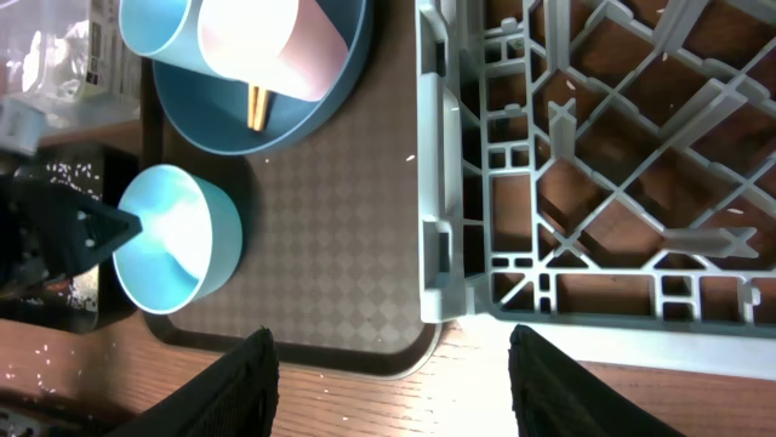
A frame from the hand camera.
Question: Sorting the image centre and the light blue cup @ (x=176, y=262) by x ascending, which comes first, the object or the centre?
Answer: the object

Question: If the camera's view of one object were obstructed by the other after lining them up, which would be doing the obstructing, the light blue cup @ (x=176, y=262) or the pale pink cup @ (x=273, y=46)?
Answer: the pale pink cup

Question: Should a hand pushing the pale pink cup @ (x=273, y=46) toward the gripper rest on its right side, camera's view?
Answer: no

